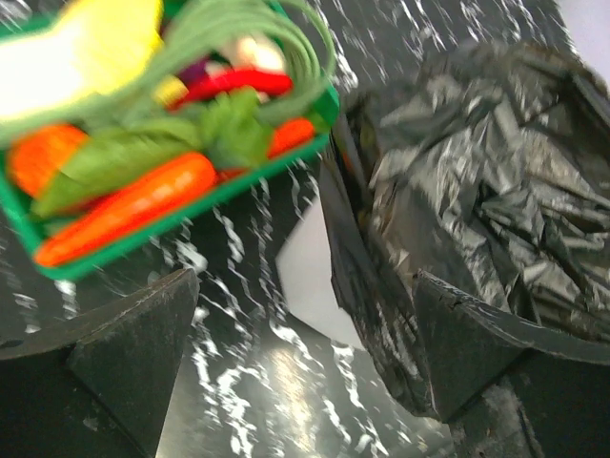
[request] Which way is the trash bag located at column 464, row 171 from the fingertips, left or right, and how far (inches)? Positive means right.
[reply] +3.6
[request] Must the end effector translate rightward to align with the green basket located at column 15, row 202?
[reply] no
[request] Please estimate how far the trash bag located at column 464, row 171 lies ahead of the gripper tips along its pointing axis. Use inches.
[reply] 3.2
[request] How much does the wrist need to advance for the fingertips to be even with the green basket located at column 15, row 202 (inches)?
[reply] 5.8
